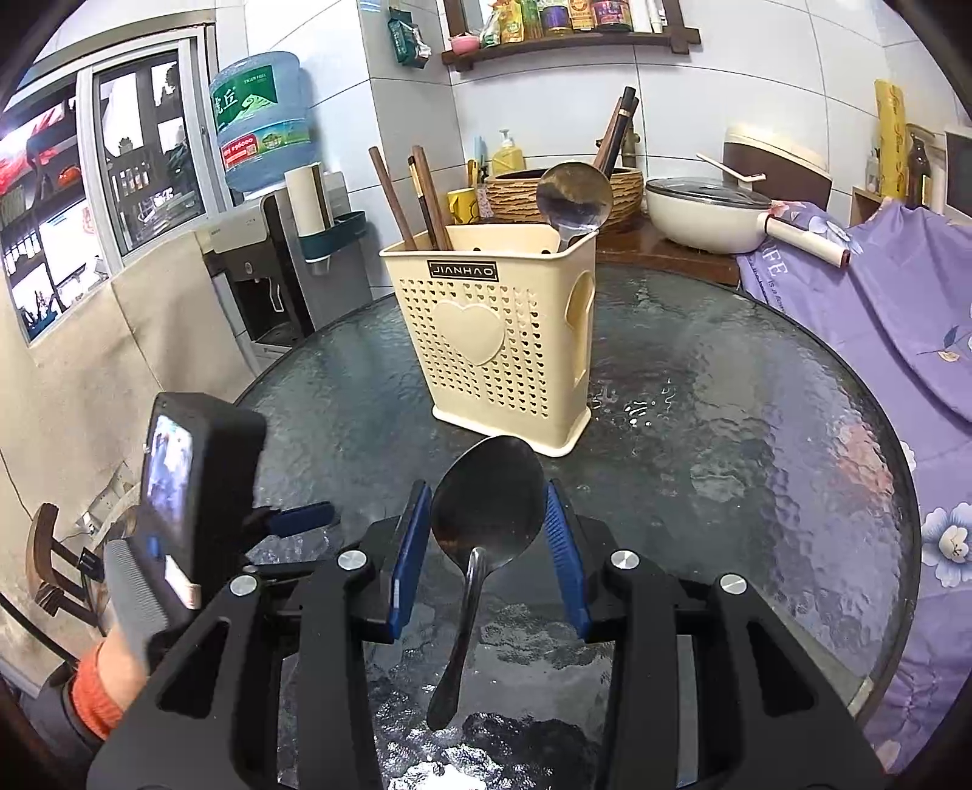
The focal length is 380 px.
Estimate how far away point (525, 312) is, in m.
0.216
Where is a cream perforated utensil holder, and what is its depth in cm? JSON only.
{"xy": [497, 311], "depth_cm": 22.7}
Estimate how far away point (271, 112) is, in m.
0.611
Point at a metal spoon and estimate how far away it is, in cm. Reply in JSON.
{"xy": [575, 199], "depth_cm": 18.9}
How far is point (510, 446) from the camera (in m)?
0.138
